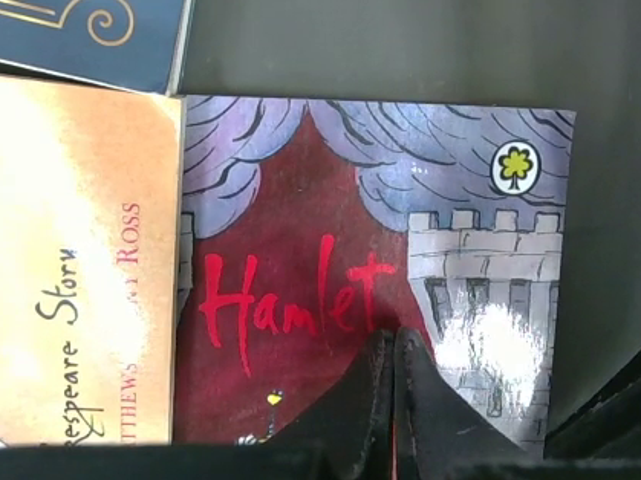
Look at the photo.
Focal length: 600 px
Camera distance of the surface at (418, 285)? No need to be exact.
6 in
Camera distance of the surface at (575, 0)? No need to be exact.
6 in
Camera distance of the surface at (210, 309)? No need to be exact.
6 in
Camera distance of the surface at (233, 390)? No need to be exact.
6 in
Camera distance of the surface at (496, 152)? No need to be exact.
6 in
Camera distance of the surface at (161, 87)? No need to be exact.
4 in
